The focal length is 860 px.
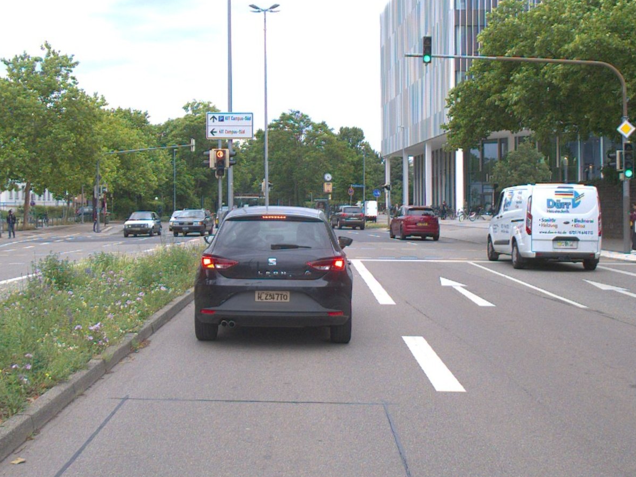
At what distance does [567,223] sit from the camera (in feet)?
65.4

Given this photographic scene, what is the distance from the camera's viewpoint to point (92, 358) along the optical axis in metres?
7.34

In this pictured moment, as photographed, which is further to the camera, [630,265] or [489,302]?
[630,265]

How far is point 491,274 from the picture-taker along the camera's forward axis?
744 inches

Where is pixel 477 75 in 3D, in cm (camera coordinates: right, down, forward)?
(681, -665, 3700)

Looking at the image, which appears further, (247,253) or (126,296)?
(126,296)

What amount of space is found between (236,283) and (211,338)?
684 millimetres

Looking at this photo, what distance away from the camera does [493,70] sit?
3377 centimetres

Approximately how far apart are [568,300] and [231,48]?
68.4ft

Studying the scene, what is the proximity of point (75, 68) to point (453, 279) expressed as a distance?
51347mm

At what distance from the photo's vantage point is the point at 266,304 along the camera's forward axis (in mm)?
8568

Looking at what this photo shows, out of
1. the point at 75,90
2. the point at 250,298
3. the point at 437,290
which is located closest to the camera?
the point at 250,298

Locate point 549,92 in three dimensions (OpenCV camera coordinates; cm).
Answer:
(880, -528, 3301)

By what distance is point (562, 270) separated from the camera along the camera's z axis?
20.2 m

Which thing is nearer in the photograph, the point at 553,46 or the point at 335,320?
the point at 335,320

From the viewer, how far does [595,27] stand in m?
29.2

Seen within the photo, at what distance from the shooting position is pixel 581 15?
3113 centimetres

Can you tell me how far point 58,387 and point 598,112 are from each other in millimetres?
28316

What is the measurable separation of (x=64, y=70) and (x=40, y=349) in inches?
2317

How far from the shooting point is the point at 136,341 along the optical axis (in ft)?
28.7

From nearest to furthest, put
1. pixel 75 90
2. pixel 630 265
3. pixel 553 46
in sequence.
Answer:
pixel 630 265 → pixel 553 46 → pixel 75 90

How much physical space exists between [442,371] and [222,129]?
82.0 ft

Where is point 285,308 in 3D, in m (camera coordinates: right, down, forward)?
(-0.32, 0.66, 8.60)
